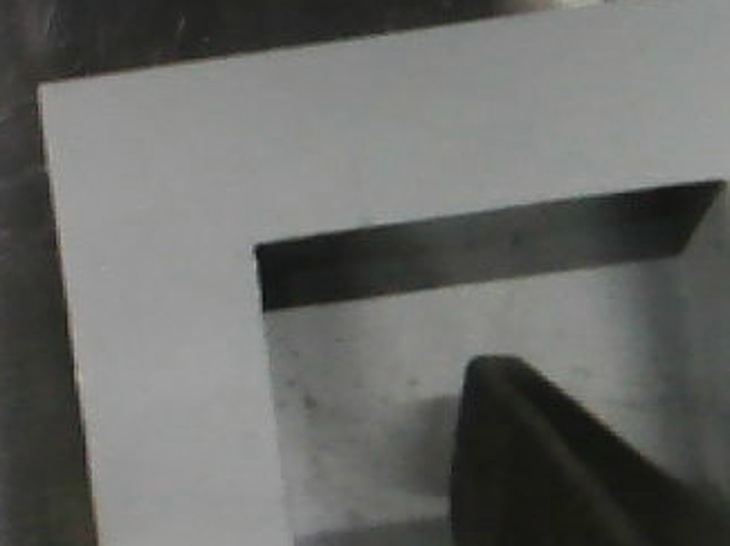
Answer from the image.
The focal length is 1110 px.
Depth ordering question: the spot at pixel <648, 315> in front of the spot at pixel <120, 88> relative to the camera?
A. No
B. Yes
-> A. No
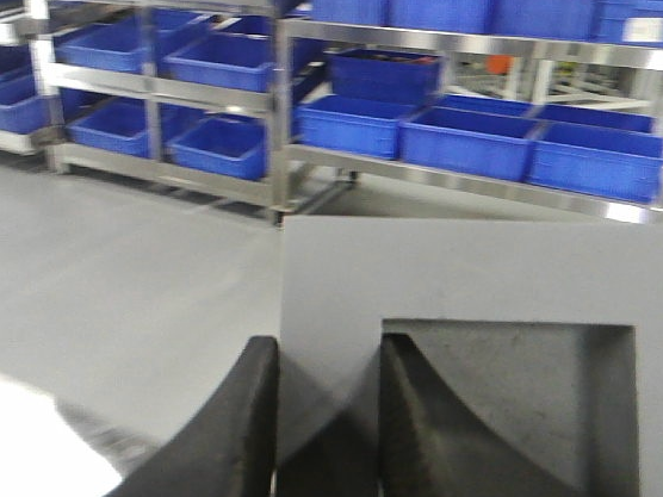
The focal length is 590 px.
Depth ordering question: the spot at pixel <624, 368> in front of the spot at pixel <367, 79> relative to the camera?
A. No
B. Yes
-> B. Yes
